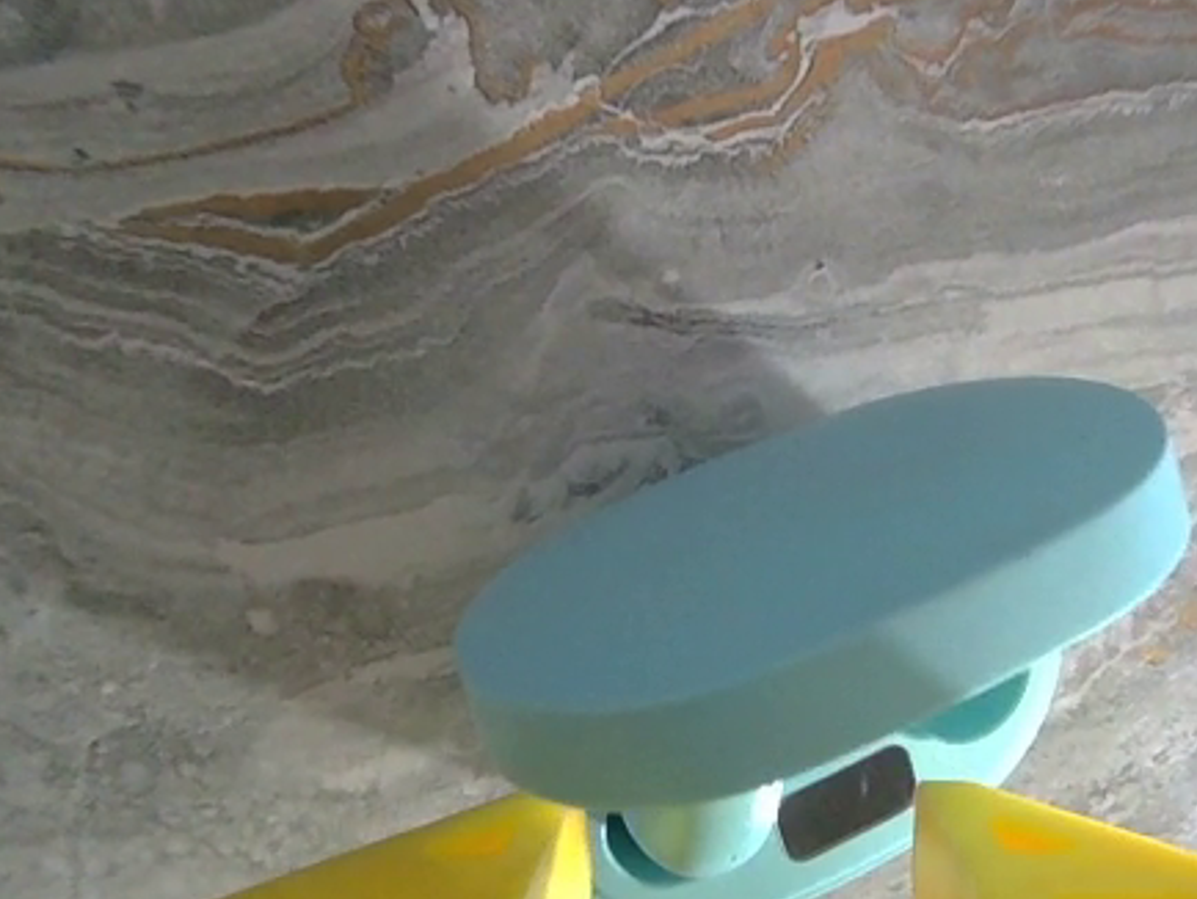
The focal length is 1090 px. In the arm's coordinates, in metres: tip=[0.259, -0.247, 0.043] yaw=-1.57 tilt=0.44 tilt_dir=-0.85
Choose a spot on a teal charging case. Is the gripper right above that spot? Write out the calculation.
Teal charging case: pixel (823, 621)
Where the gripper would land: (729, 820)
Error right in the picture ≈ -0.002 m
Error up in the picture ≈ 0.027 m
Picture right, in the arm's axes = (cos(yaw), sin(yaw)) = (cos(-1.57), sin(-1.57)) = (0.001, -1.000)
Picture up, in the arm's axes = (-sin(yaw), cos(yaw)) = (1.000, 0.001)
Move = error right × picture right + error up × picture up = -0.002 × (0.001, -1.000) + 0.027 × (1.000, 0.001) = (0.027, 0.002) m
Target = tip + move = (0.259, -0.247) + (0.027, 0.002) = (0.286, -0.245) m
Length of the move = √(0.027² + 0.002²) = 0.027 m
Lined up (within 0.02 m)? 0.027 ≥ 0.02, so no
